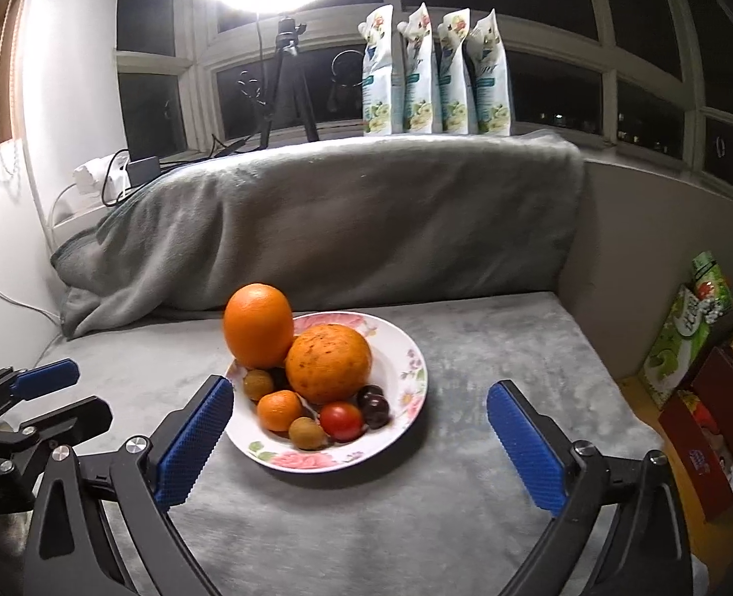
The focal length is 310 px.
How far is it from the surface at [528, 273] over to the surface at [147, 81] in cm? 111.7
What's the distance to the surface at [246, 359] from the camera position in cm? 24.7
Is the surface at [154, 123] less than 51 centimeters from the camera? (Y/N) N.
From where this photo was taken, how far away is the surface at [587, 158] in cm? 27.6
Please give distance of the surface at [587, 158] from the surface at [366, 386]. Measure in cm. 36.2
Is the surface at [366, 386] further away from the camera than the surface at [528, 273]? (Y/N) N.
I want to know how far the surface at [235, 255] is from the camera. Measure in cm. 33.1
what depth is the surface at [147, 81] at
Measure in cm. 59.7
